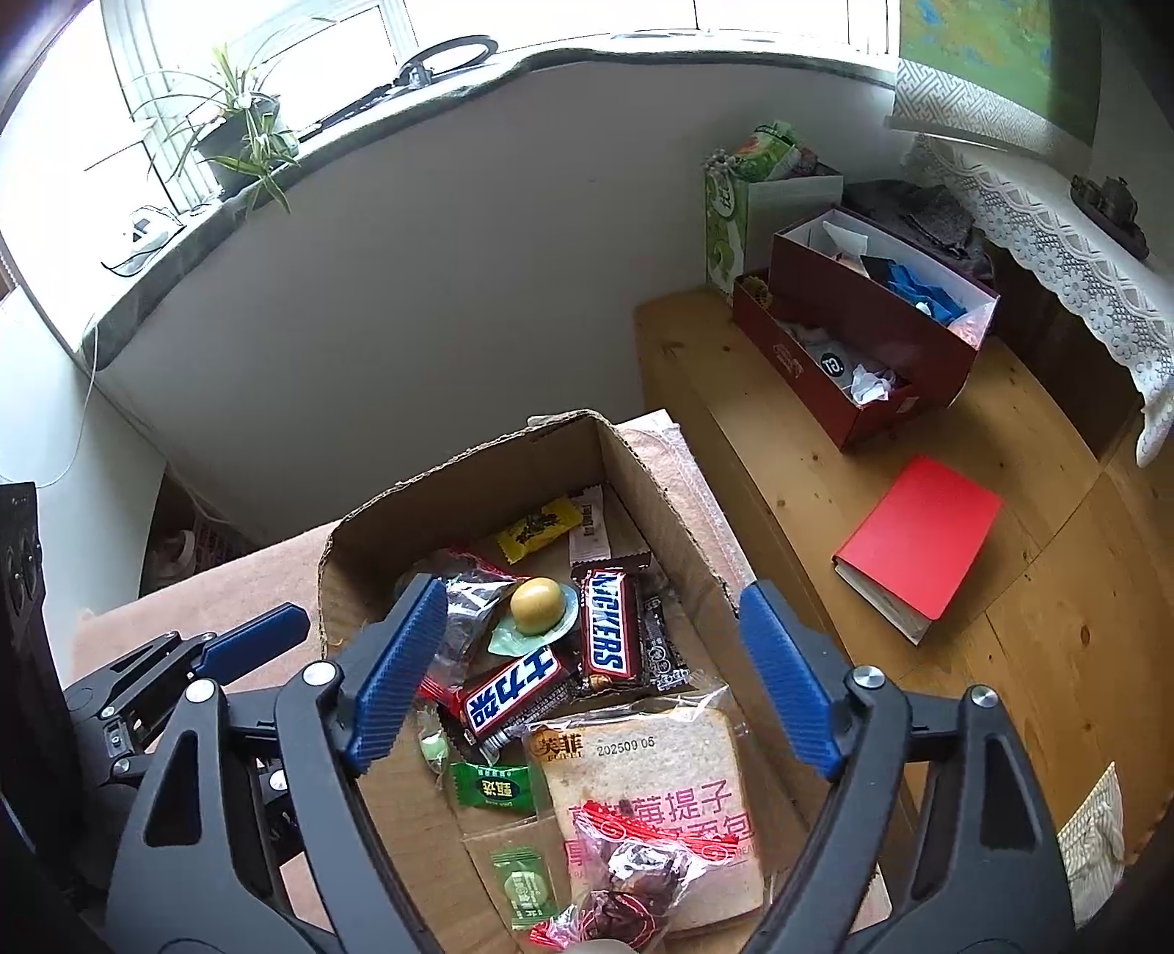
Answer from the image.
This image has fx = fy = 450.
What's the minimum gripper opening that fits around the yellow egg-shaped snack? 3 cm
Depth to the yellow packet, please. 26 cm
